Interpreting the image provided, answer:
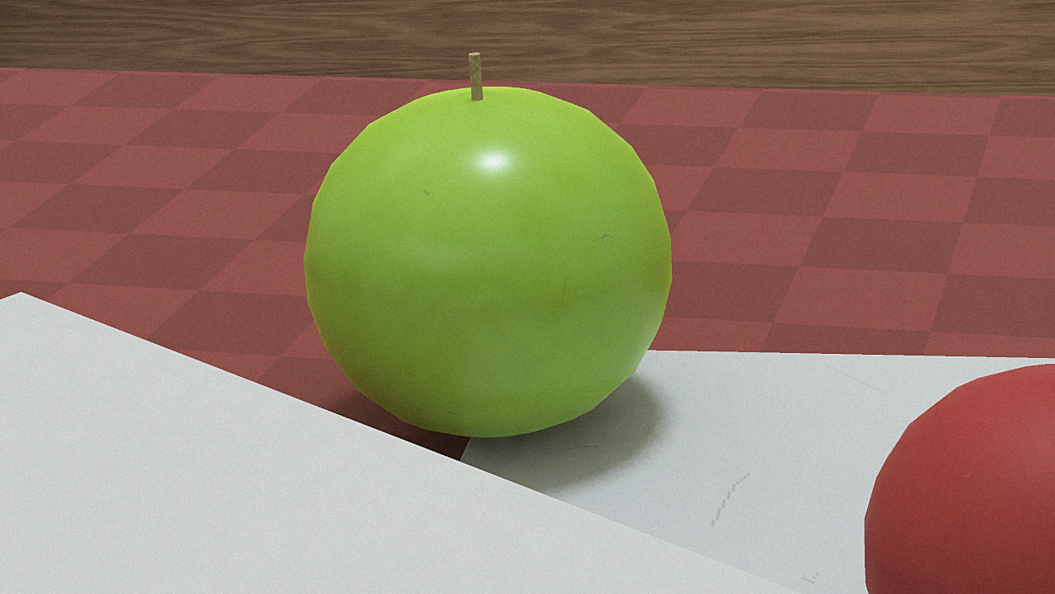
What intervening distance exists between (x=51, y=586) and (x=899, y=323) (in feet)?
0.91

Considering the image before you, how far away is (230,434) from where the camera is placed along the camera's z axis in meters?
0.39

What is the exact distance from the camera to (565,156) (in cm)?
47.5

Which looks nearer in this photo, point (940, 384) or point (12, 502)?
point (12, 502)

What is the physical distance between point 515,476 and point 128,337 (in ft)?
0.32

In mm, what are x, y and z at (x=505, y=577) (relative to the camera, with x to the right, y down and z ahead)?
(-3, 42, 338)

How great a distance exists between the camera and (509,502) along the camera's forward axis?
36.1 cm

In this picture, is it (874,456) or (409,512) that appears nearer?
(409,512)

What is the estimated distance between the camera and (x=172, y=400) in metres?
0.41

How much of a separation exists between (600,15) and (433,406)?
2698 millimetres

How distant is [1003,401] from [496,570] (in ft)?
0.30

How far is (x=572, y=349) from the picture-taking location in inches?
18.65

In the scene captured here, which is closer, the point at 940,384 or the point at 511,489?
the point at 511,489

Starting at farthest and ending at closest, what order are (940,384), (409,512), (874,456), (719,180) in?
(719,180)
(940,384)
(874,456)
(409,512)

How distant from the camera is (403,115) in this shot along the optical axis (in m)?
0.49

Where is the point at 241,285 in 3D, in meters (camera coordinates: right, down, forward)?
(-0.078, -0.003, 0.612)

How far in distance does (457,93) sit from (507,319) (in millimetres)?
60

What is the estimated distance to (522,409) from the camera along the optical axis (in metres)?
0.48

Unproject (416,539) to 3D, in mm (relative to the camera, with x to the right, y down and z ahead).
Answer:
(-17, 38, 351)

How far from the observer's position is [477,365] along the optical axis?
1.544 feet

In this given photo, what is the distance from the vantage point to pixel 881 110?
72.6 cm

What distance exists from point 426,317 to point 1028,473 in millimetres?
153

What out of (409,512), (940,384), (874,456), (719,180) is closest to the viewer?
(409,512)
